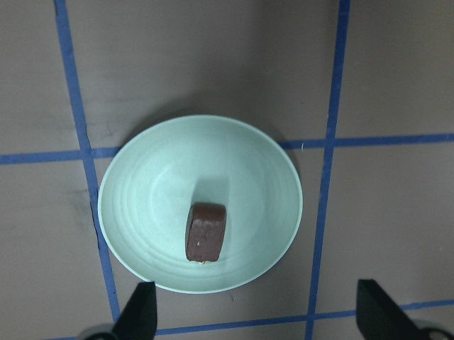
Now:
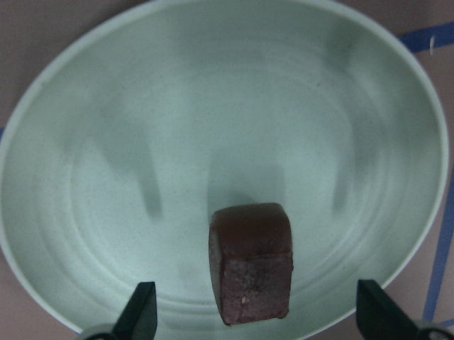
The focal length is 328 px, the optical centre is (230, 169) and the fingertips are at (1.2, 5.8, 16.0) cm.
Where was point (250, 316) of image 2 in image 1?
[200, 255]
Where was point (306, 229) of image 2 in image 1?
[239, 225]
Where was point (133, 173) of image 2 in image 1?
[159, 178]
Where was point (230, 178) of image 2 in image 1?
[204, 189]
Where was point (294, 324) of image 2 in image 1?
[226, 280]
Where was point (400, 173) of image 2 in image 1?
[285, 202]
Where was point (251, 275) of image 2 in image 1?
[204, 229]
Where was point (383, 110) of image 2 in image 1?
[277, 171]
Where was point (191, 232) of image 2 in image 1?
[180, 214]
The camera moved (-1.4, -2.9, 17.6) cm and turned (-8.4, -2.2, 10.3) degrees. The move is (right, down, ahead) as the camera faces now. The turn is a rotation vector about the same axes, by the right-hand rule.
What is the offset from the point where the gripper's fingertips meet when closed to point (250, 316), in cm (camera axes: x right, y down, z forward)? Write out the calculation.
In image 1: (200, 255)
Lens distortion: small
Corrected for the turn = (200, 255) rotated by (8.4, 2.2, -10.3) degrees = (224, 208)
Shift in y = 208 - 316 = -108 px
Pixels from centre = 208 - 169 = 39 px
Depth = (focal length * move down - pixels from centre * move ahead) / shift = (328 * (-2.9) - 39 * 17.6) / (-108) = (-951.2 - 686.4) / (-108) = -1637.6 / (-108) = 15.2 cm
Right of the camera = (x - centre x) * depth / focal length = (250 - 230) * 15.2 / 328 = 0.9 cm
Down from the camera = (y - centre y) * depth / focal length = (316 - 169) * 15.2 / 328 = 6.8 cm
From the fingertips = (right, down, depth) - fingertips = (0.9, 6.8, 15.2) - (1.2, 5.8, 16.0) = (-0.3, 1.0, -0.8) cm
Between the fingers? yes
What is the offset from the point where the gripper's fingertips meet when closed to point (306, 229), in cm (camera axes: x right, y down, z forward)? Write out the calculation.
In image 1: (239, 225)
Lens distortion: small
Corrected for the turn = (239, 225) rotated by (8.4, 2.2, -10.3) degrees = (257, 173)
Shift in y = 173 - 229 = -56 px
Pixels from centre = 173 - 169 = 4 px
Depth = (focal length * move down - pixels from centre * move ahead) / shift = (328 * (-2.9) - 4 * 17.6) / (-56) = (-951.2 - 70.4) / (-56) = -1021.6 / (-56) = 18.2 cm
Right of the camera = (x - centre x) * depth / focal length = (306 - 230) * 18.2 / 328 = 4.2 cm
Down from the camera = (y - centre y) * depth / focal length = (229 - 169) * 18.2 / 328 = 3.3 cm
From the fingertips = (right, down, depth) - fingertips = (4.2, 3.3, 18.2) - (1.2, 5.8, 16.0) = (3.0, -2.5, 2.2) cm
Between the fingers? no
